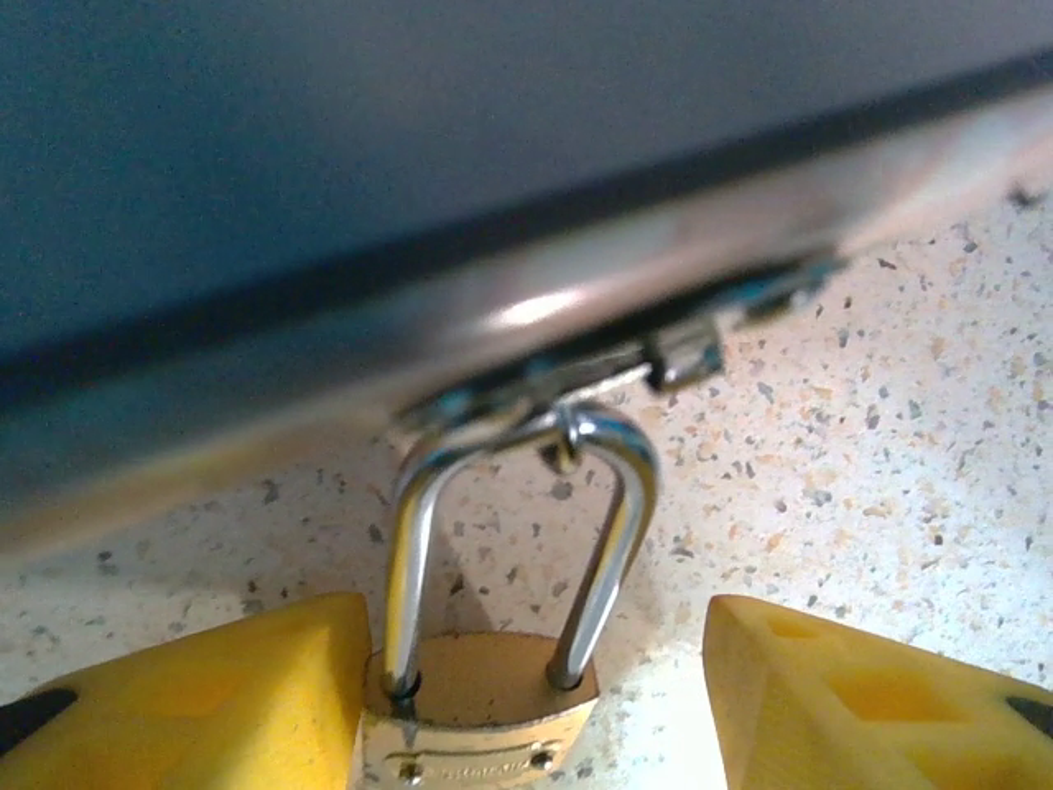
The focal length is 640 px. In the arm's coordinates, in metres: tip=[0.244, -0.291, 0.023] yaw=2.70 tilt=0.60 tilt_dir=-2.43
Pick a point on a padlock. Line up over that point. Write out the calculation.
Padlock: pixel (477, 738)
Going straight down, the gripper lands at: (535, 629)
Gap right in the image ≈ -0.011 m
Gap up in the image ≈ -0.010 m
Image right, in the arm's axes = (cos(yaw), sin(yaw)) = (cos(2.70), sin(2.70)) = (-0.904, 0.427)
Image up, in the arm's axes = (-sin(yaw), cos(yaw)) = (-0.427, -0.904)
Move = gap right * image right + gap up * image up = -0.011 * (-0.904, 0.427) + (-0.010) * (-0.427, -0.904) = (0.014, 0.004) m
Target = tip + move = (0.244, -0.291) + (0.014, 0.004) = (0.258, -0.287) m
Length of the move = sqrt(0.014^2 + 0.004^2) = 0.015 m
Already lined up (within 0.02 m)? 0.015 < 0.02, so yes
